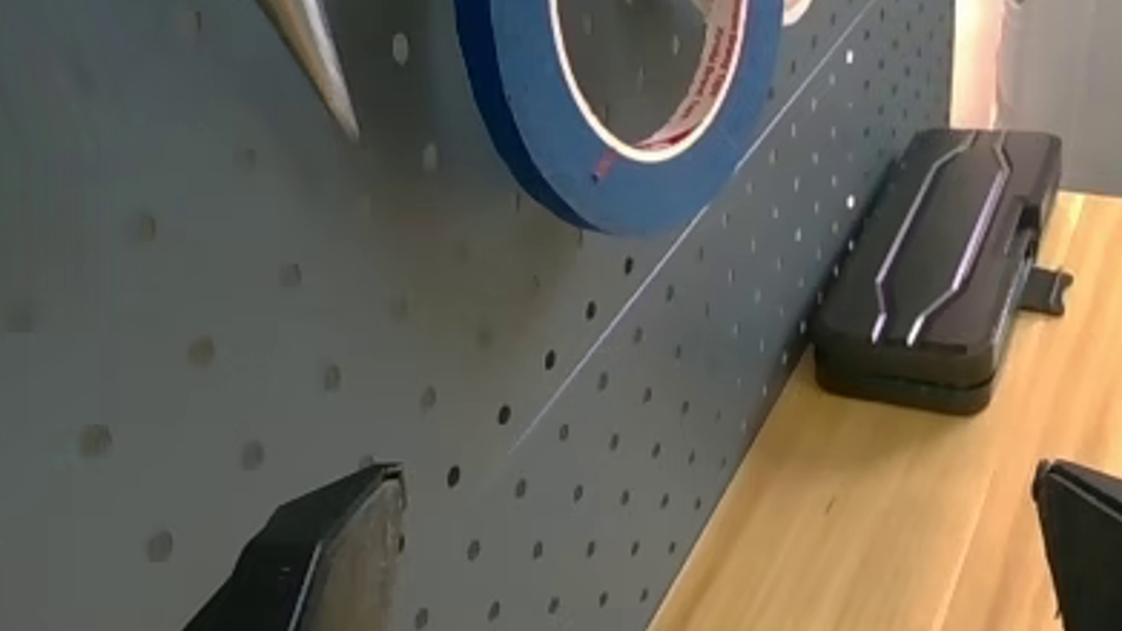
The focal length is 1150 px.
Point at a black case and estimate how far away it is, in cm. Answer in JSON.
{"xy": [911, 328], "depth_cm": 53.7}
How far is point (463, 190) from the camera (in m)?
0.27
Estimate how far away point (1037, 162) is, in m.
0.66
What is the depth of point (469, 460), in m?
0.29
